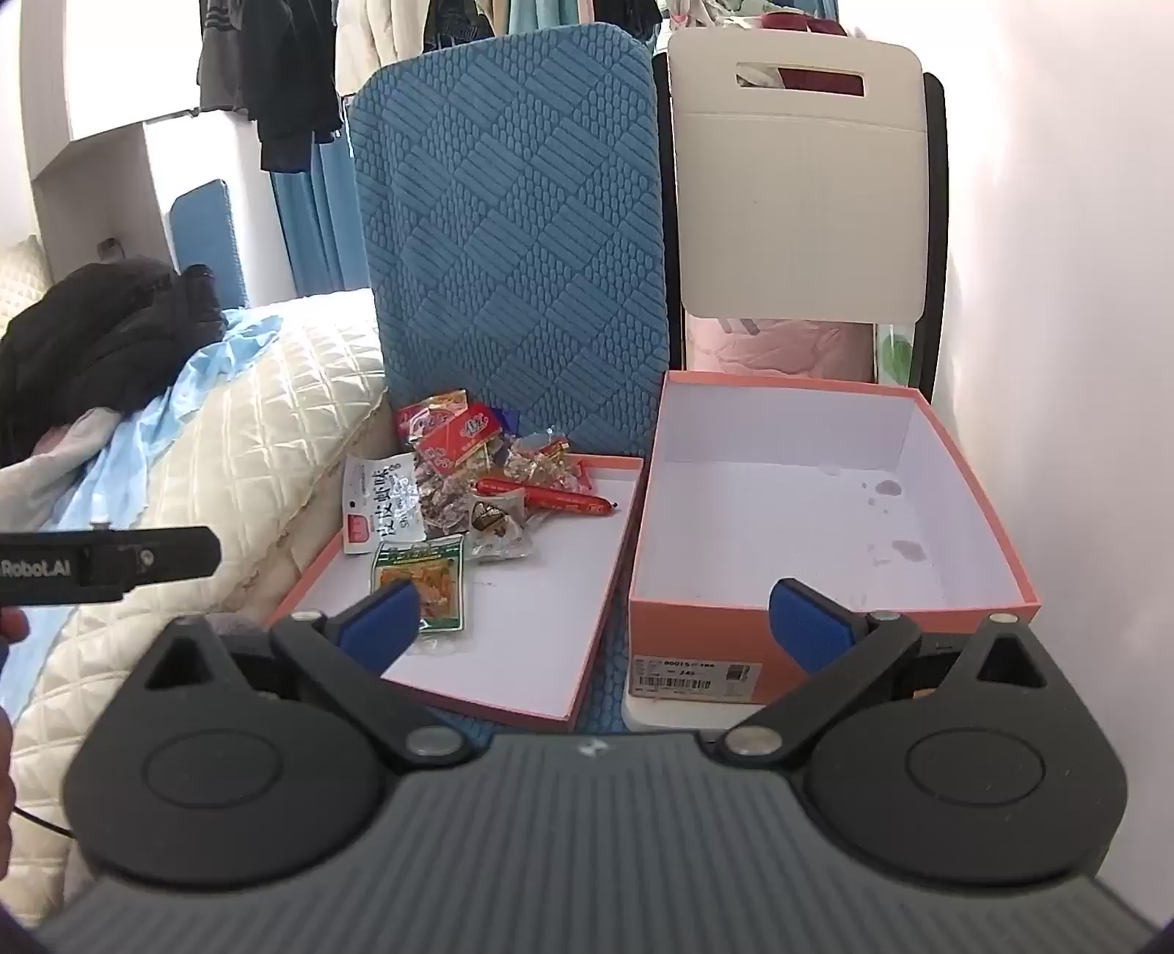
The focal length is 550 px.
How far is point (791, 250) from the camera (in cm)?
53.6
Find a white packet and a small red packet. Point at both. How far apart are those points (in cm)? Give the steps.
White packet: at (381, 494), depth ≈ 57.4 cm
Small red packet: at (458, 439), depth ≈ 59.9 cm
Offset across the image ≈ 10.6 cm
Depth offset = 59.9 − 57.4 = 2.5 cm
Straight-line distance = √(offset across the image² + depth offset²) = √(10.6² + 2.5²) = 10.9 cm
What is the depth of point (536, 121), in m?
0.464
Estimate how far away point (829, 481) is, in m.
0.564
